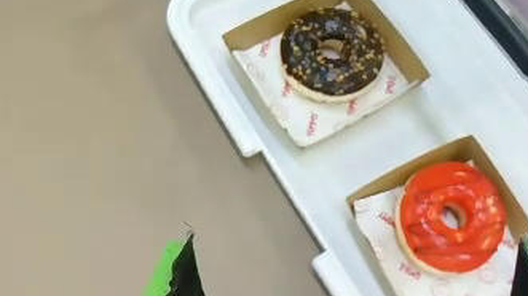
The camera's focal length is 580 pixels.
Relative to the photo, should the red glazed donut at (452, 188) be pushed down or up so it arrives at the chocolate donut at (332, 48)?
up
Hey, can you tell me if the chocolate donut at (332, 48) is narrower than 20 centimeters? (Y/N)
Y
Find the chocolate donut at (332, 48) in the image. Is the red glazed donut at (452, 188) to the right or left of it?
right
